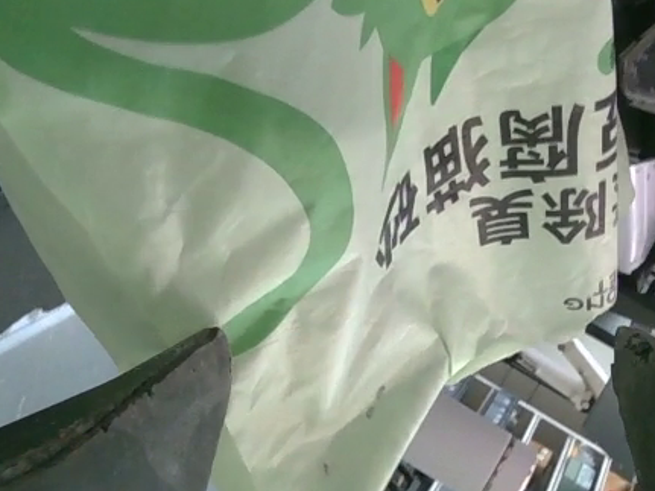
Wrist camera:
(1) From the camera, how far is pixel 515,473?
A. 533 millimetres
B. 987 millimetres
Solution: A
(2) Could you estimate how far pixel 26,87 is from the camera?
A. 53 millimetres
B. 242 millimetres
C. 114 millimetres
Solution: C
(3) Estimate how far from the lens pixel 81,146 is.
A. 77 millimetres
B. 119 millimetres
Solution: B
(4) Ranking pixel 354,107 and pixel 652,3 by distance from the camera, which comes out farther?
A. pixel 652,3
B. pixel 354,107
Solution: A
